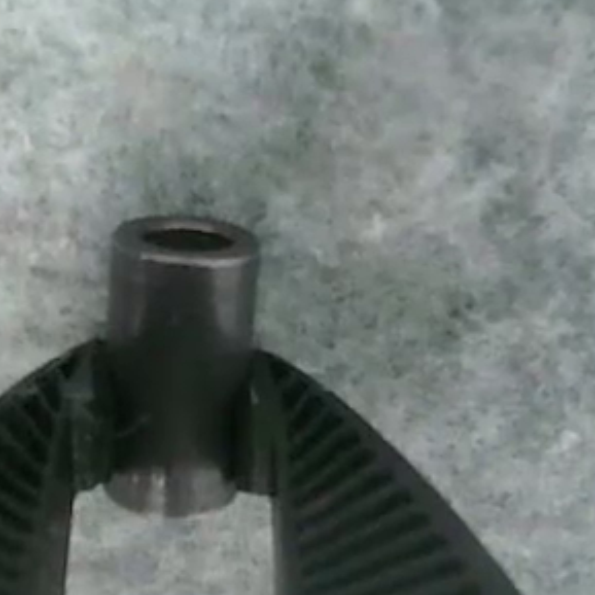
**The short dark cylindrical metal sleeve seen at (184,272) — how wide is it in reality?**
~1.8 cm

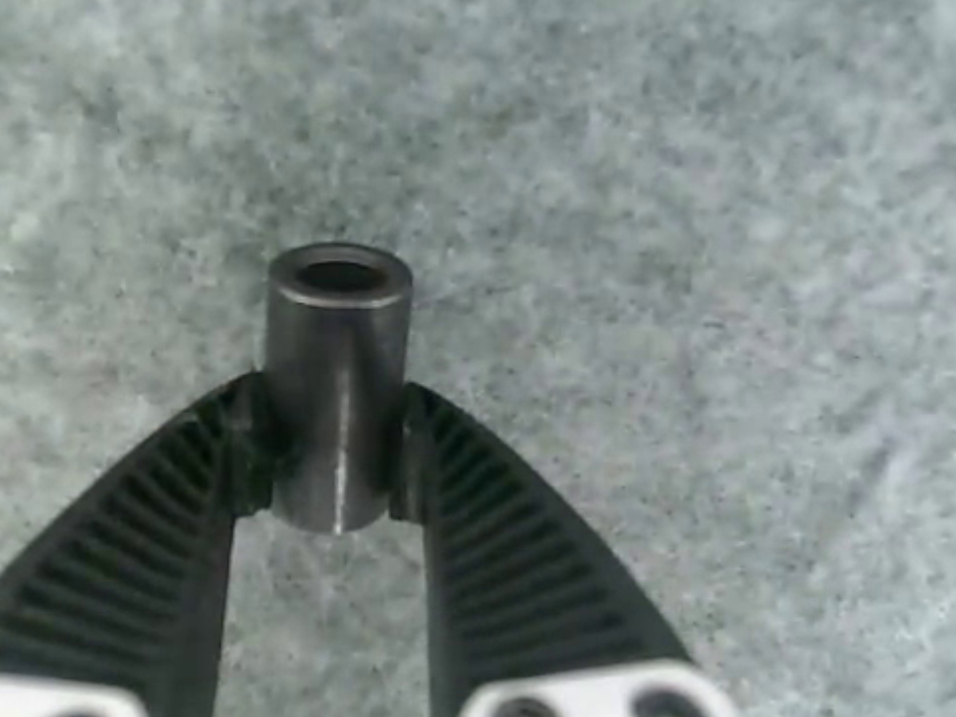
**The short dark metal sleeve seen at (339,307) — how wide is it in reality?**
~1.8 cm

